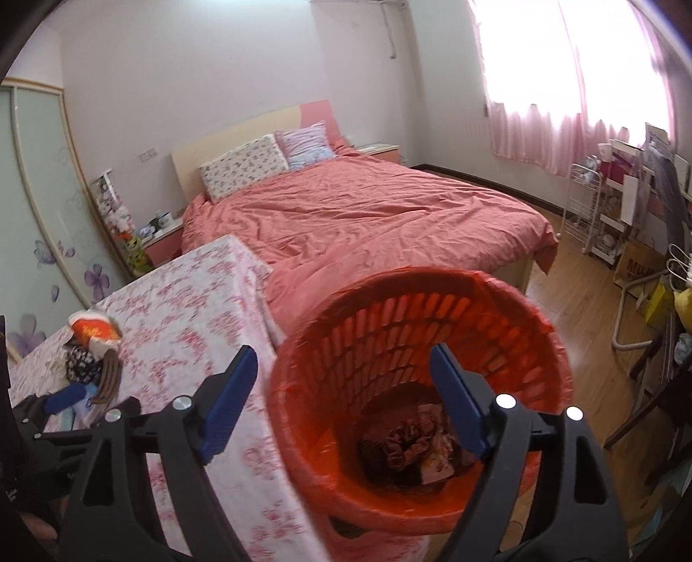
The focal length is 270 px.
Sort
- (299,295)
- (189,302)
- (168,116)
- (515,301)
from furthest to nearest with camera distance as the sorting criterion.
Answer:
(168,116) > (299,295) > (189,302) > (515,301)

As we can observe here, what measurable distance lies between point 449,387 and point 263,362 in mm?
217

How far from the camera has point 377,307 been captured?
0.325 metres

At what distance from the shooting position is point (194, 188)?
6.121ft

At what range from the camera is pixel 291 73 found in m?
1.832

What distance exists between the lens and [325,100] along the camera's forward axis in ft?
6.777

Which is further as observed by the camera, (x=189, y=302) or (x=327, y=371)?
(x=189, y=302)

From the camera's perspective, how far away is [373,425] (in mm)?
398

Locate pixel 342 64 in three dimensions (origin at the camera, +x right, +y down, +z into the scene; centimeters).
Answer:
(-2.0, -214.1, 196.3)

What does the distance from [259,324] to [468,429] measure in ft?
1.025

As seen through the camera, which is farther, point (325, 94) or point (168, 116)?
point (325, 94)

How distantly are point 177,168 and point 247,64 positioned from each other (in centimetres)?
110.6

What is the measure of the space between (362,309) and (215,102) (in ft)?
7.736

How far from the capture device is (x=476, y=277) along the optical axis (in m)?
0.272

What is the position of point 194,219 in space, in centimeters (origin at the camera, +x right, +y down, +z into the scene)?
(-100.1, -42.0, 154.2)

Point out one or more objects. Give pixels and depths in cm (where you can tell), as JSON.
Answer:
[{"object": "wooden floor", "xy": [580, 311]}, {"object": "wardrobe", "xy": [39, 208]}, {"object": "pink floral cloth", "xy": [195, 303], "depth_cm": 33.7}, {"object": "salmon cover", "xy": [368, 216], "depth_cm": 106.9}]

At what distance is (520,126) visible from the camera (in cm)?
156.4

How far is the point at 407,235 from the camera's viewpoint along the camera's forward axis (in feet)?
2.743
